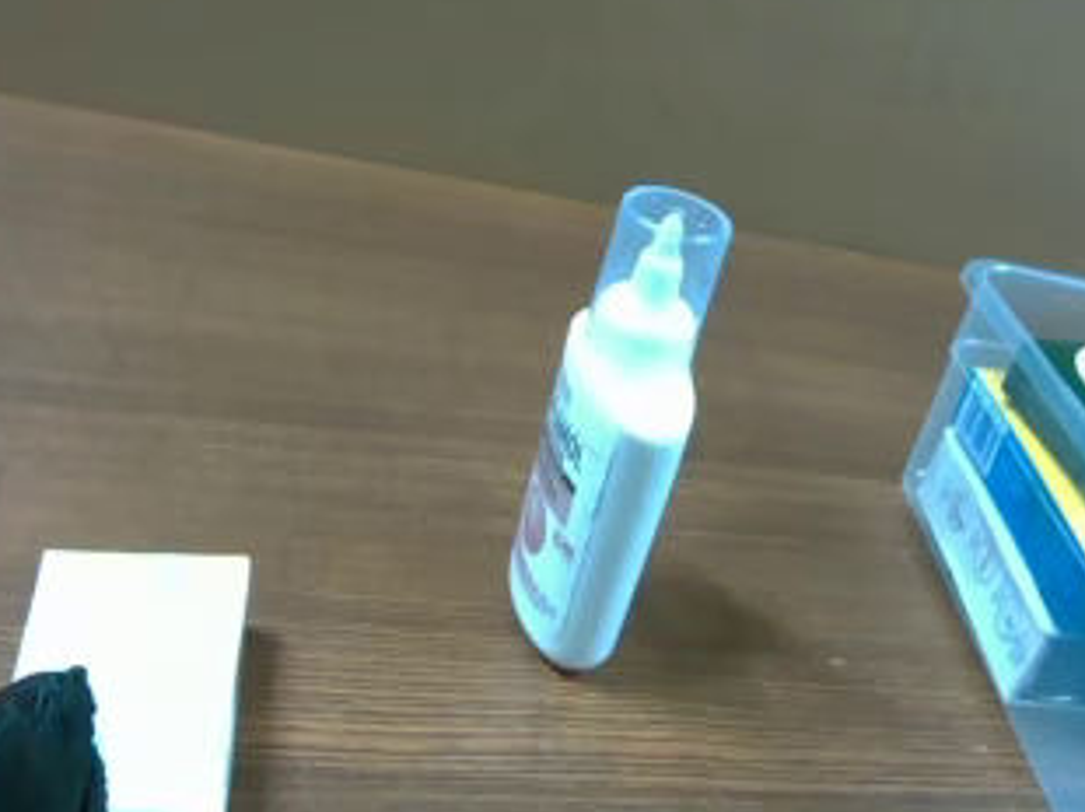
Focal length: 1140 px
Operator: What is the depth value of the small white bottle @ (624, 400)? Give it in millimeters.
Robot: 289mm
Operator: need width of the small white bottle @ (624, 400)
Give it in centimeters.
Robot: 3.7cm
